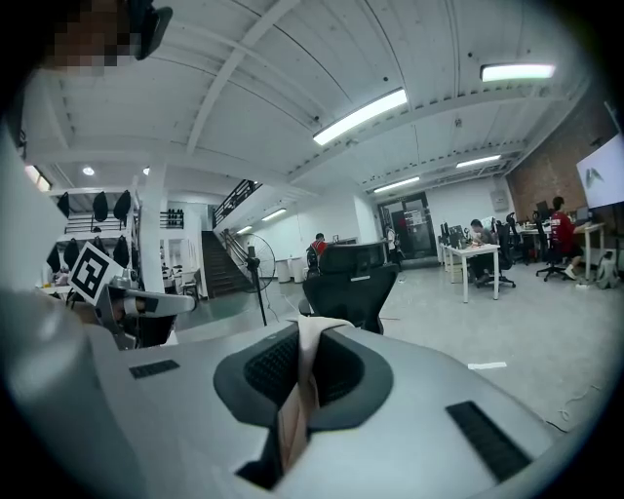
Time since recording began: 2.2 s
### Pixel (x=420, y=287): how much farther than pixel (x=366, y=137)? No need to be exact. Tell me briefly.
Looks like 0.7 m.

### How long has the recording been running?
The recording has been running for 2.2 seconds.

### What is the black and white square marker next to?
A grey mechanical device

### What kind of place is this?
It is a large indoor office or workshop with a white ceiling and a pale floor.

### How far is the chair @ (x=351, y=283) from where the picture was taken? No need to be exact. Tell me briefly.
Roughly 0.7 m.

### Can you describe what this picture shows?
A wide fisheye view from a grey gripper shows an open office with a black chair in front, people at desks, a staircase and ceiling lights.

### is pixel (x=389, y=309) closer than 4.9 m to the camera
Yes

